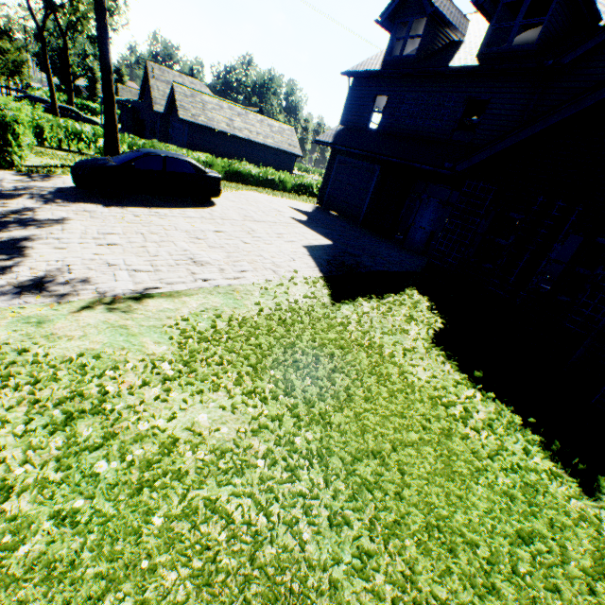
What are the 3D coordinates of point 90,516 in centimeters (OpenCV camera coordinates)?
(-176, 177, 251)

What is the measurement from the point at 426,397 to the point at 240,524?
130 inches

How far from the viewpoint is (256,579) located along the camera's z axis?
2406mm

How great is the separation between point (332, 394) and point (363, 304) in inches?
128

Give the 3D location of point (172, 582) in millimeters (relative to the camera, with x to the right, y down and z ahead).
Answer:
(-994, 2144, 2314)

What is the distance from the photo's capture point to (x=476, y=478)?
370 cm

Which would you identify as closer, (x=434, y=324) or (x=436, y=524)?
(x=436, y=524)

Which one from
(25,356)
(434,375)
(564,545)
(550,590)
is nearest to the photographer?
(550,590)

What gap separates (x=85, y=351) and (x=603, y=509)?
672 cm

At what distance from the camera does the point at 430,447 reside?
152 inches

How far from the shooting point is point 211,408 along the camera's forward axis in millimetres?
3658

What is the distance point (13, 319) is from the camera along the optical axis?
4441mm

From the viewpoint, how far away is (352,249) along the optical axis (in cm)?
1066

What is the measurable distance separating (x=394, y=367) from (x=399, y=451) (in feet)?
5.96

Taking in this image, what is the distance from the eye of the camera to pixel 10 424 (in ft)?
10.0

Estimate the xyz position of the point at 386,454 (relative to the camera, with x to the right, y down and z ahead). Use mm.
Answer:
(1003, 1818, 3625)

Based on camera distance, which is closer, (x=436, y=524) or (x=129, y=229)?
(x=436, y=524)

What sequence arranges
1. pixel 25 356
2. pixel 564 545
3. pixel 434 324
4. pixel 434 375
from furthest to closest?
pixel 434 324 → pixel 434 375 → pixel 25 356 → pixel 564 545

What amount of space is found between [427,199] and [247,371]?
39.2ft

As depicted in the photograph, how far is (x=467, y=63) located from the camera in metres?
11.4

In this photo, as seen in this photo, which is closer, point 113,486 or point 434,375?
point 113,486

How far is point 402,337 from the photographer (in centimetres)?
632

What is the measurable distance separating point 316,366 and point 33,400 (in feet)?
11.4
